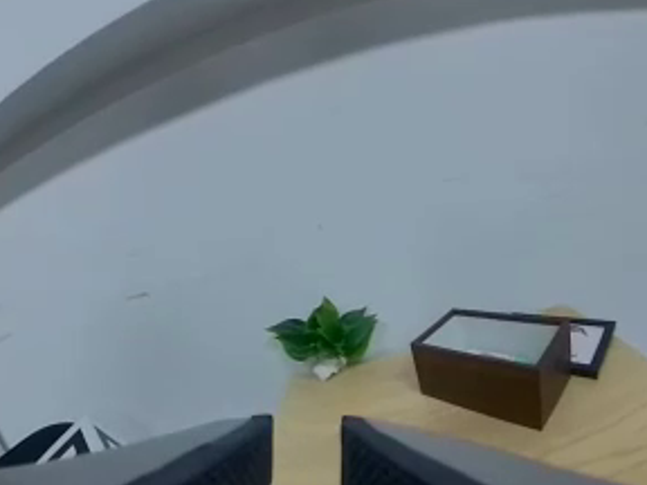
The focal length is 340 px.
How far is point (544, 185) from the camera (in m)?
0.584
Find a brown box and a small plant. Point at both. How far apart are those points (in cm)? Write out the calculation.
Brown box: pixel (470, 360), depth ~ 42.6 cm
Small plant: pixel (335, 340), depth ~ 66.2 cm
Offset across the image ~ 16.6 cm
Depth offset = 66.2 - 42.6 = 23.6 cm
Distance = sqrt(offset across the image**2 + depth offset**2) = sqrt(16.6**2 + 23.6**2) = 28.9 cm
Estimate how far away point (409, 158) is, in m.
0.620
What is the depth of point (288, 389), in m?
0.671
